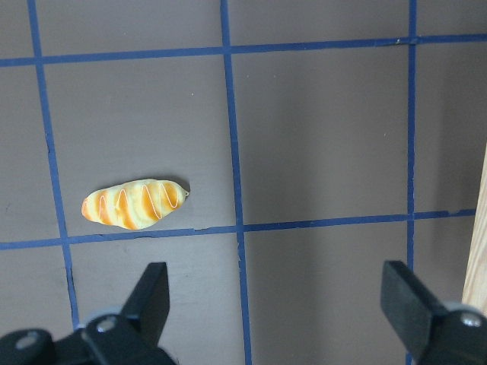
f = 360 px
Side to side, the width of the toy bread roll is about 6.1 cm.
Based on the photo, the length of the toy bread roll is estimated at 13.5 cm.
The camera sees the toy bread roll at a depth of 44.5 cm.
